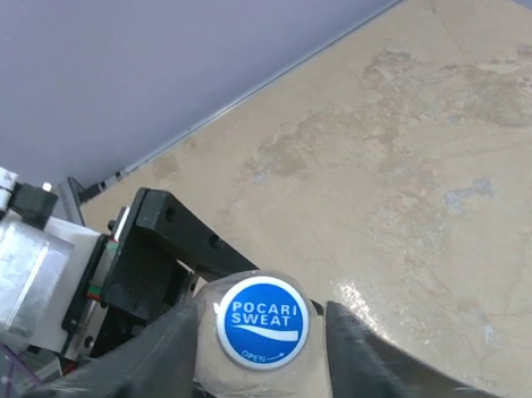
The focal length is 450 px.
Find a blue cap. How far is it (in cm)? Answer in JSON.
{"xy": [262, 314], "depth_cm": 13.5}
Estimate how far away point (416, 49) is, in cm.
64.2
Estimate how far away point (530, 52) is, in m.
0.576
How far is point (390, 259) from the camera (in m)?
0.495
